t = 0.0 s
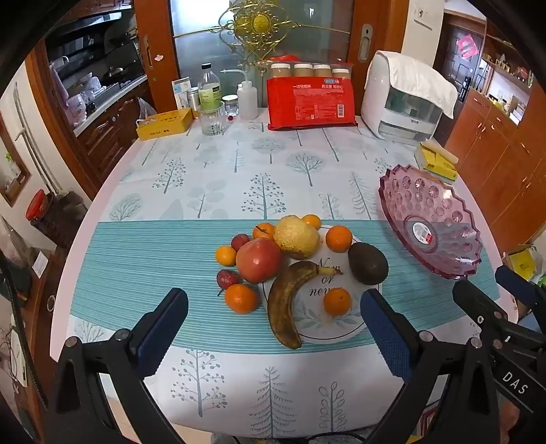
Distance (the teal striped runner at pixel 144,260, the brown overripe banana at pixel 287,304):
10.3 inches
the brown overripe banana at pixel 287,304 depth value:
10.5 inches
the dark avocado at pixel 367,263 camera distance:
11.1 inches
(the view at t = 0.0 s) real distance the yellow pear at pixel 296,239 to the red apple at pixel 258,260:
2.3 inches
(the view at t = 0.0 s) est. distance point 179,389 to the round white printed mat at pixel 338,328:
9.8 inches
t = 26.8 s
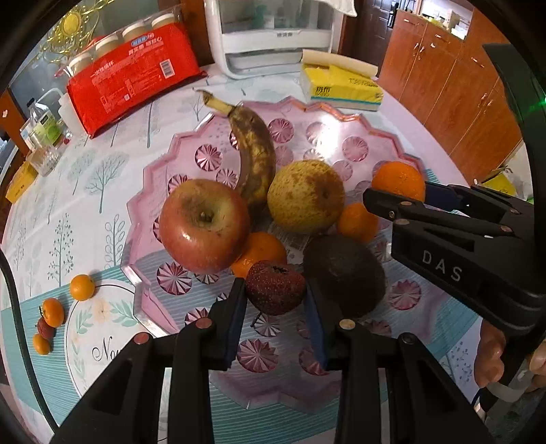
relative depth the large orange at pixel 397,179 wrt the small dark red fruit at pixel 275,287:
1.0 inches
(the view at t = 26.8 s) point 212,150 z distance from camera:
7.7 inches
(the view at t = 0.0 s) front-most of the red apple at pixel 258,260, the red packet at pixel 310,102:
the red apple
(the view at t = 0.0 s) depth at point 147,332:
2.7 inches
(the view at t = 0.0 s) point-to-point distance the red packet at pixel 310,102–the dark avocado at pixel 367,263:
18.3 inches
